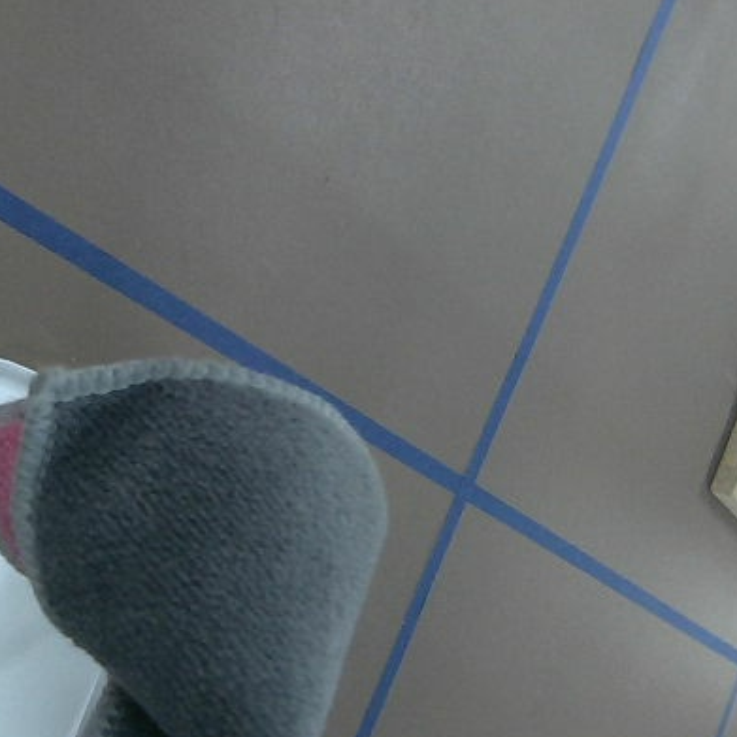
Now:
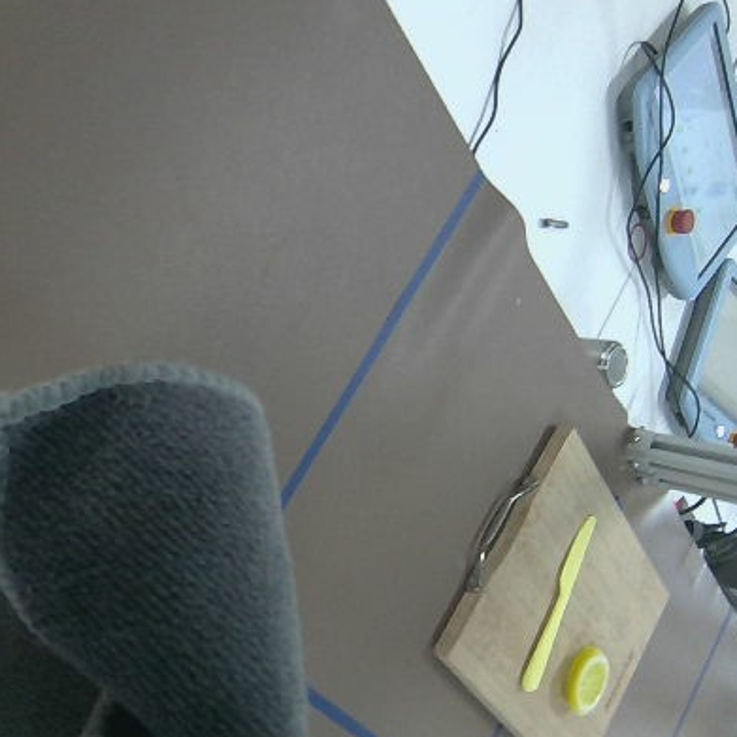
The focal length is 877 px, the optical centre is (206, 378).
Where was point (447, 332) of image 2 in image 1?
[702, 81]
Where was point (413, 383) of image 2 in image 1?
[669, 154]
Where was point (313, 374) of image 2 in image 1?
[555, 152]
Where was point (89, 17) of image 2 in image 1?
out of view
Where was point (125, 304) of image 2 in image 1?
[321, 75]
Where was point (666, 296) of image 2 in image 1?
out of view
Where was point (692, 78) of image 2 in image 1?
out of view
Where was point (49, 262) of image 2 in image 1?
[219, 23]
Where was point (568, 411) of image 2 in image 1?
out of view
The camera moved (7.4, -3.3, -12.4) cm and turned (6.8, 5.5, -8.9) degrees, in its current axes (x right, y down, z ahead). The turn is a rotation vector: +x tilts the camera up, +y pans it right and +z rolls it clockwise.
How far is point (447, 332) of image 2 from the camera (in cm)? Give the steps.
In image 1: (702, 81)
Lens distortion: small
Without the rotation = (702, 81) rotated by (-6.8, -5.5, 8.9) degrees = (614, 271)
Disparity in x = 614 - 447 = 167 px
Pixels from centre = 614 - 206 = 408 px
Depth = (focal length * move right - pixels from centre * move ahead) / disparity = (877 * 7.4 - 408 * (-12.4)) / 167 = (6489.8 - (-5059.2)) / 167 = 11549 / 167 = 69.2 cm
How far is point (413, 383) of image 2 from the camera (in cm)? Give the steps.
In image 1: (669, 154)
Lens distortion: small
Without the rotation = (669, 154) rotated by (-6.8, -5.5, 8.9) degrees = (578, 332)
Disparity in x = 578 - 413 = 165 px
Pixels from centre = 578 - 206 = 372 px
Depth = (focal length * move right - pixels from centre * move ahead) / disparity = (877 * 7.4 - 372 * (-12.4)) / 165 = (6489.8 - (-4612.8)) / 165 = 11102.6 / 165 = 67.3 cm
